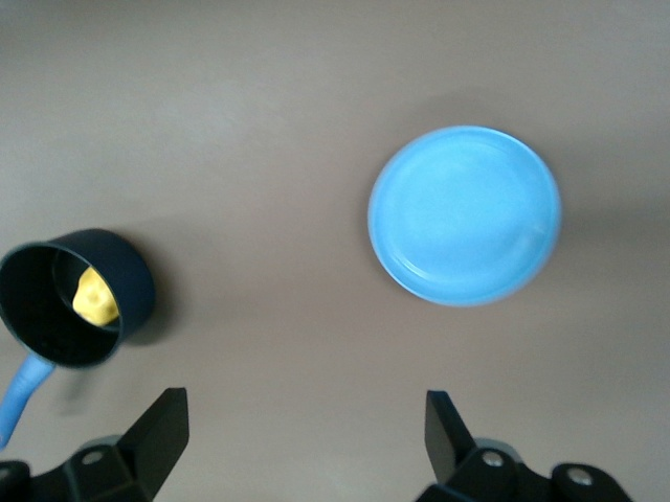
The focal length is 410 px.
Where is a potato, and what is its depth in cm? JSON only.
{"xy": [94, 297], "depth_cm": 50.9}
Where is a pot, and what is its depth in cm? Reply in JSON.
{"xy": [130, 273], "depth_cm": 51.0}
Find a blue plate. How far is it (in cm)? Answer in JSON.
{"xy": [465, 217], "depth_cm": 45.5}
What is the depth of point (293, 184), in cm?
48.3
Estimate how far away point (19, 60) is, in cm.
49.1
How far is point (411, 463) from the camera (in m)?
0.571
